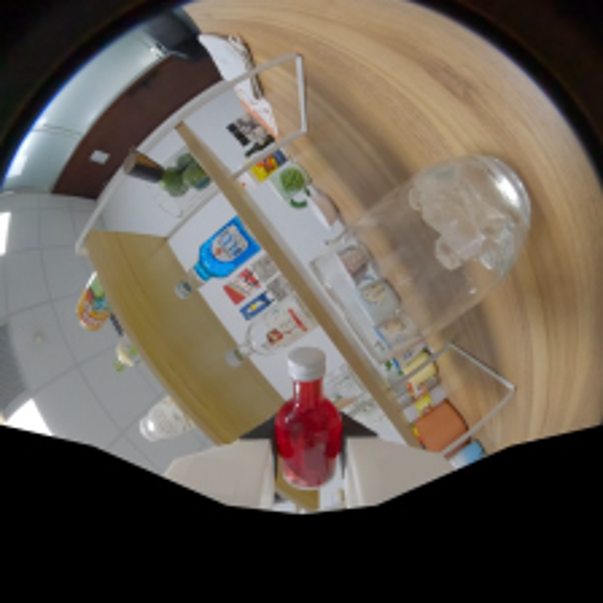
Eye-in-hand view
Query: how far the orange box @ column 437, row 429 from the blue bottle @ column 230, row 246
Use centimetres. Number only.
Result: 76.5
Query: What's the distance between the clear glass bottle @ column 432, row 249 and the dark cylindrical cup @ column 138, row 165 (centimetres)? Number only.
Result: 20.0
